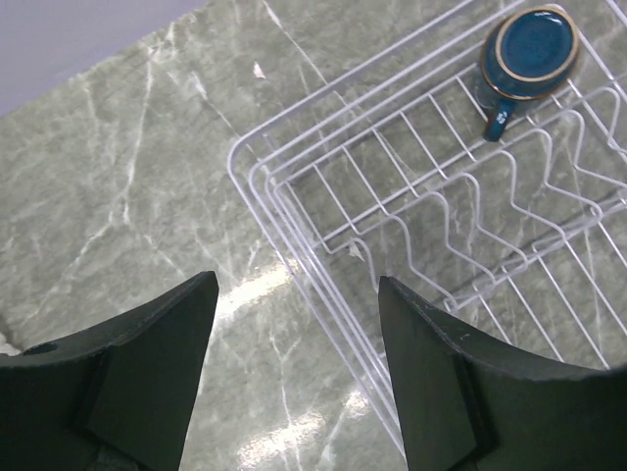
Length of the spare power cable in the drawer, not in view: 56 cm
(1) From the camera, how far is the dish rack located at x=442, y=197?
Solution: 35.5 cm
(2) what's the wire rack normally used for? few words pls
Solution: drying dishes
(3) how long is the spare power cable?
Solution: The spare power cable is 56 cm long.
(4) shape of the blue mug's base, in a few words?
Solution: roughly round
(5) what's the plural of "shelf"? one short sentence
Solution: The plural of "shelf" is "shelves".
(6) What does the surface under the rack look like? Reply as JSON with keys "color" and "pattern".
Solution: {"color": "grey", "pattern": "marble-like veins"}
